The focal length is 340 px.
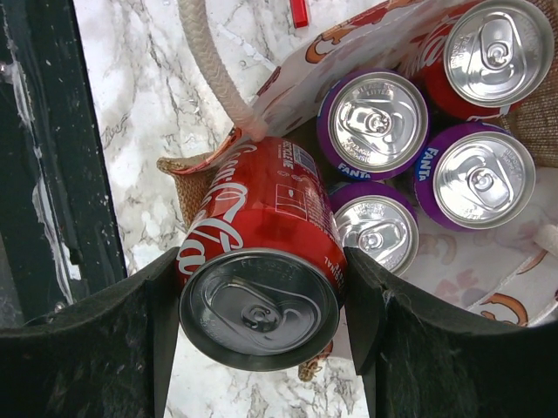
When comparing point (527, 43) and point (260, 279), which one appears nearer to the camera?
point (260, 279)

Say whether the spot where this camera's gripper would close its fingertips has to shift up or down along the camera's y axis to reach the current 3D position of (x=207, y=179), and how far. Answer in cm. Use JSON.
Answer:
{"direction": "up", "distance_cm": 3.3}

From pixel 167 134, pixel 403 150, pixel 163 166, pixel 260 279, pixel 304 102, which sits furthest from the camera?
pixel 167 134

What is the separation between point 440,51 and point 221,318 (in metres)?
0.173

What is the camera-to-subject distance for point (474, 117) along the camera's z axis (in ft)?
0.626

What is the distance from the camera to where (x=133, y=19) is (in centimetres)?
30.3

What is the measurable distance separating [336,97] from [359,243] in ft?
0.273

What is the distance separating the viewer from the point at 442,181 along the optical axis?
190 millimetres

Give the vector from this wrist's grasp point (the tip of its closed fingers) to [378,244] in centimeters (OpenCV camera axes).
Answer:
(6.3, 0.1, 4.8)

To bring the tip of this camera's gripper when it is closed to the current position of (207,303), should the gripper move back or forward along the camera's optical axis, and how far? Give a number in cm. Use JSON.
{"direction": "back", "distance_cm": 3.6}

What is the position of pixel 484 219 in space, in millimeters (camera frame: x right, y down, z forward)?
(114, 5, 190)

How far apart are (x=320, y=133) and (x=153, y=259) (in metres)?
0.224

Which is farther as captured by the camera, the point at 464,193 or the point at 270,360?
the point at 464,193

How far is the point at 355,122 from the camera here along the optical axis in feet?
0.617

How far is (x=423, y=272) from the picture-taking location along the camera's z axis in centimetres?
24.5

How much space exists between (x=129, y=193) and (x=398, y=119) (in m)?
0.257

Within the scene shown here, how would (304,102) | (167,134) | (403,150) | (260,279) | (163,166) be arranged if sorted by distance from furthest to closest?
(167,134) → (304,102) → (403,150) → (163,166) → (260,279)

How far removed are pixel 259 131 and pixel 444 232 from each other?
0.172 meters

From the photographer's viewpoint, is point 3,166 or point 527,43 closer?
point 527,43

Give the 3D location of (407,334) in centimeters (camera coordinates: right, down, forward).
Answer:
(2.7, 2.7, 7.4)

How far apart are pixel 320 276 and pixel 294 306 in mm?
15

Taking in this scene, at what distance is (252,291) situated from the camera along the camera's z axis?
10.9 centimetres

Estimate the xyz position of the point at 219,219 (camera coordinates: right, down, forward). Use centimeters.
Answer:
(-2.0, 0.3, 11.4)

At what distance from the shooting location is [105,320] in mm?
75

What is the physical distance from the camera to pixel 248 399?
0.354m

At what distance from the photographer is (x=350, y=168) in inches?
7.74

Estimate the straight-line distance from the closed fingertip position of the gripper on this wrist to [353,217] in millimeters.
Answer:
69
